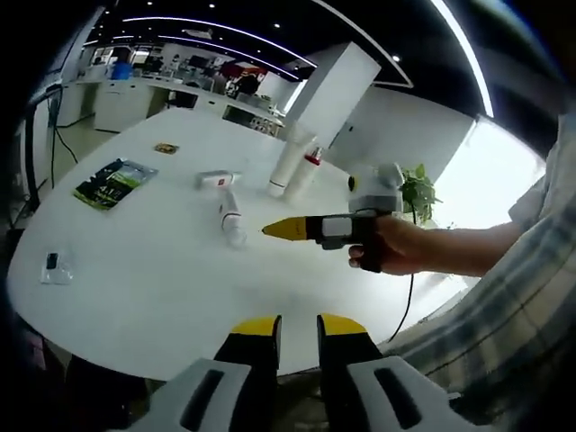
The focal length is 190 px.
The depth of the spot at pixel x=345, y=94 exceeds that of the spot at pixel x=207, y=142 by 173.6 centimeters.
The depth of the spot at pixel x=359, y=261 is 26.0 centimeters.
Seen from the camera, the spot at pixel x=201, y=264 lies at a depth of 21.6 centimeters.
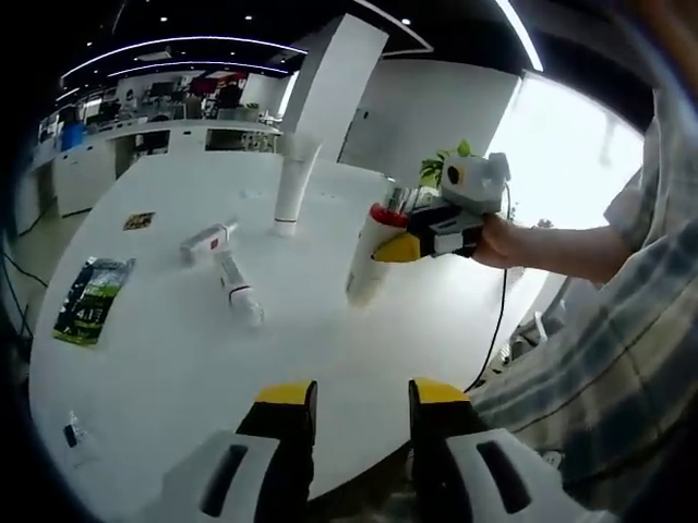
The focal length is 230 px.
The depth of the spot at pixel x=414, y=107 exceeds that of the spot at pixel x=288, y=359 by 211.4 centimeters.
The depth of the spot at pixel x=233, y=429 is 14.3 centimeters.
Seen from the camera, the spot at pixel x=401, y=277 lies at a depth of 43.3 centimeters.
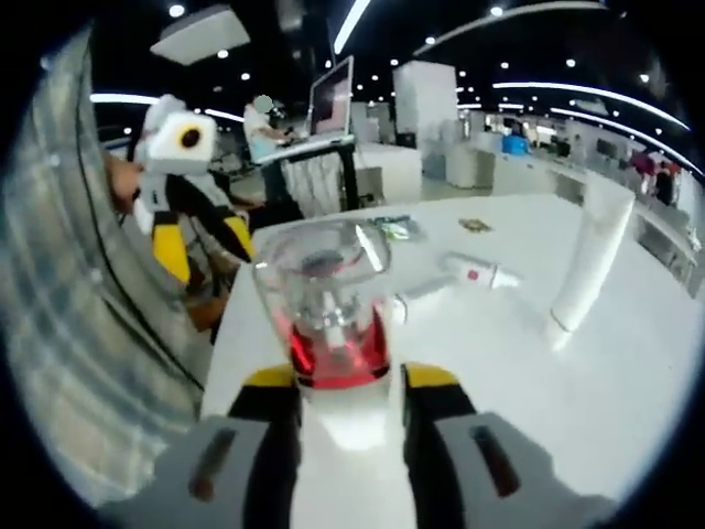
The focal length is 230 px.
The depth of the spot at pixel x=279, y=99 exceeds that of the spot at pixel x=302, y=357 by 399.9 centimeters.
The depth of the spot at pixel x=397, y=277 is 32.5 centimeters.
Seen from the camera, the spot at pixel x=437, y=300 lies at a depth of 24.9 centimeters.
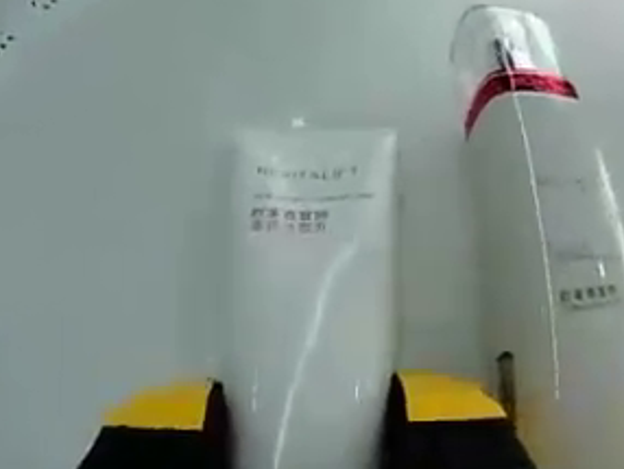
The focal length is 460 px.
The depth of the spot at pixel x=581, y=33 exceeds that of the spot at pixel x=343, y=457 by 9.8 centimeters.
The depth of the spot at pixel x=328, y=88 is 17.8 centimeters.
Seen from the camera, the spot at pixel x=25, y=443 lies at a depth of 11.7 centimeters.
